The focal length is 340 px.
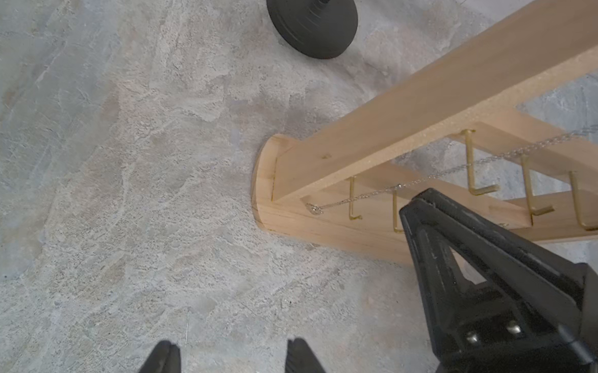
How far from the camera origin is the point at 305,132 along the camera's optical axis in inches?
13.79

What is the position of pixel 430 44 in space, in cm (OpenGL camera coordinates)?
(16.8, 17.7, -48.0)

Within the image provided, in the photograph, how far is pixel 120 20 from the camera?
0.892 ft

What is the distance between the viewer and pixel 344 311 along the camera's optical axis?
0.33m

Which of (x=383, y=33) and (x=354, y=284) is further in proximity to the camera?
(x=383, y=33)

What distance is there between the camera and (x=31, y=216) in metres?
0.21

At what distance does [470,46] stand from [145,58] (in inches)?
9.54

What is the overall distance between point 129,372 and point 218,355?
0.213ft

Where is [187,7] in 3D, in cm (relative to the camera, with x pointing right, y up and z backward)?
(-11.0, 16.4, -30.8)

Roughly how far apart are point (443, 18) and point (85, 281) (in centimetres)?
53.3

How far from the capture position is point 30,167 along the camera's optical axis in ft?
0.71

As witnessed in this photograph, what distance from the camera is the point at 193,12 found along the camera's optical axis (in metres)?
0.31

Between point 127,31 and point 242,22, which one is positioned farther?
point 242,22

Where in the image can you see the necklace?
(499, 155)

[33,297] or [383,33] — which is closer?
[33,297]

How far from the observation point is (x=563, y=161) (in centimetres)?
21.6

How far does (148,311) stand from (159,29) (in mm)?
228

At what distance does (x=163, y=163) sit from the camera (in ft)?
0.88
